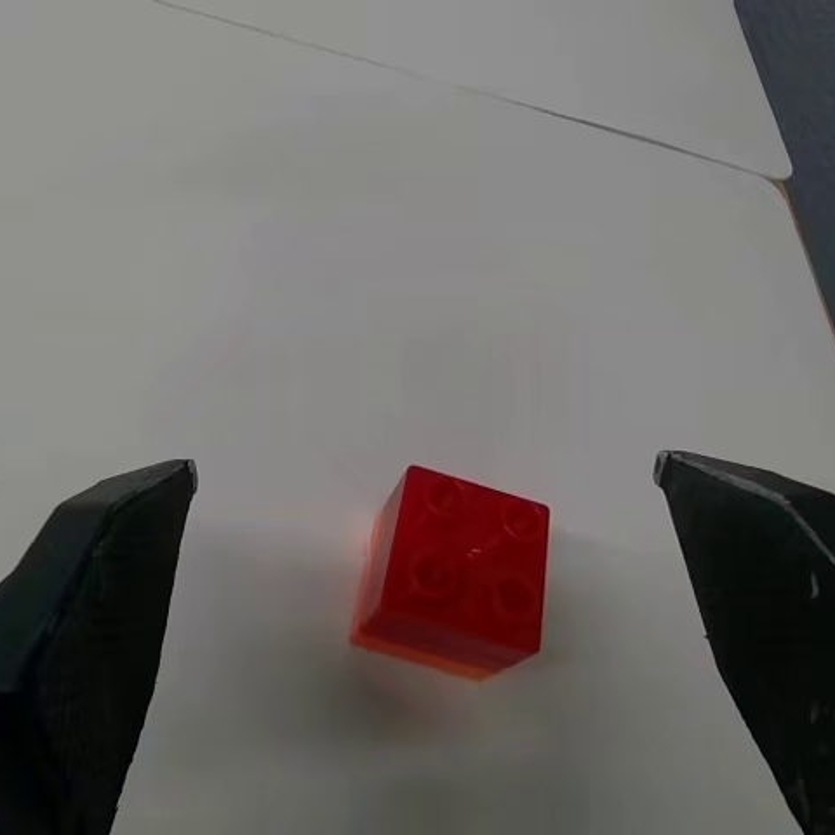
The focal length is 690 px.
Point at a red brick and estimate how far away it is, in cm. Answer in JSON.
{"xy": [453, 567], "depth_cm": 11.9}
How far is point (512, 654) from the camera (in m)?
0.118
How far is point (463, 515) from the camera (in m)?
0.124
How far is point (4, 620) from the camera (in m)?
0.061
